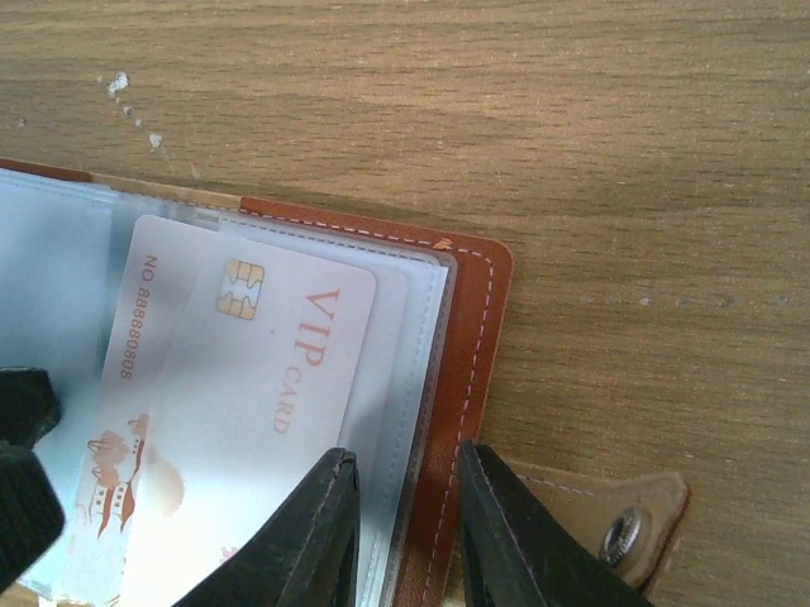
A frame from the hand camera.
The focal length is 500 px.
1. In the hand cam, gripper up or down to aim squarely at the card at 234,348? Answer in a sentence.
For pointing at the card at 234,348, the required shift in the wrist image is up.
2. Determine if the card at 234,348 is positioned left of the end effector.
Yes
